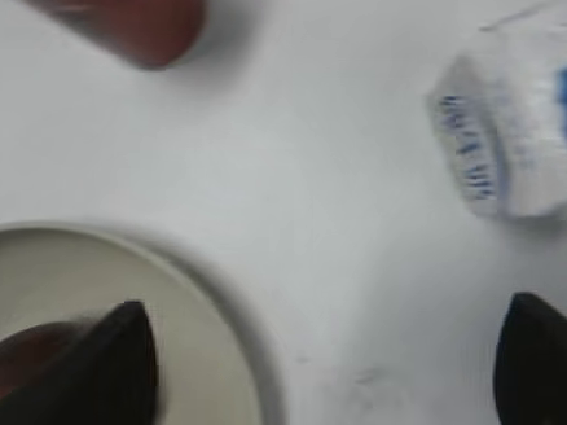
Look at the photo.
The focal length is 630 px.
Input: For this image, determine the depth of point (206, 306).
Output: 11.9 inches.
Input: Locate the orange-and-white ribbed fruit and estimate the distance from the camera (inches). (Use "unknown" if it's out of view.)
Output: unknown
Input: From this vantage point, how far off is point (210, 340)?
Output: 12.2 inches.
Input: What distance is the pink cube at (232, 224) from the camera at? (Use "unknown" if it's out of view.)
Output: unknown
